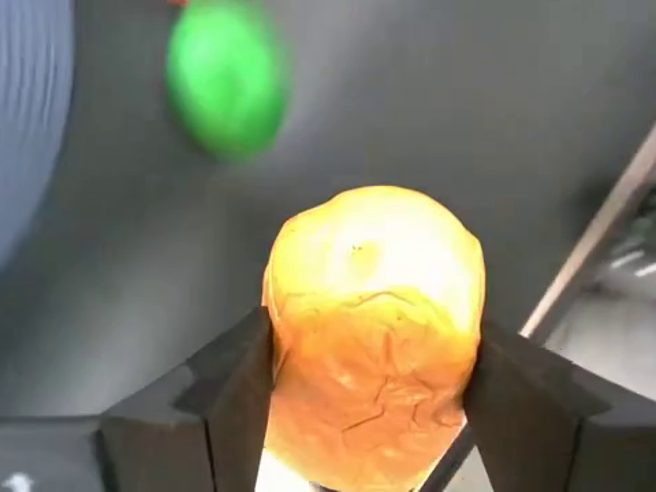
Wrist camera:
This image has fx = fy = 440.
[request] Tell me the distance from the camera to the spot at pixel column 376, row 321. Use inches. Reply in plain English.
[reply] The camera is 3.2 inches from the spot at pixel column 376, row 321.
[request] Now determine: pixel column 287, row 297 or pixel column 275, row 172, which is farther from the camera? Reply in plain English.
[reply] Pixel column 275, row 172 is farther.
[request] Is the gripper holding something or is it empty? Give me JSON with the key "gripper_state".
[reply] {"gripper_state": "holding something"}
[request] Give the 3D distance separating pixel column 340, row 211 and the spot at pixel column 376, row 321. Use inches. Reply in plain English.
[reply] Close to 1.0 inches.
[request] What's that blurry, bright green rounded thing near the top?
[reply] A lime or similar green fruit, possibly a toy
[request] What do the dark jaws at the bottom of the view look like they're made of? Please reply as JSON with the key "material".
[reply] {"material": "plastic or rubber"}
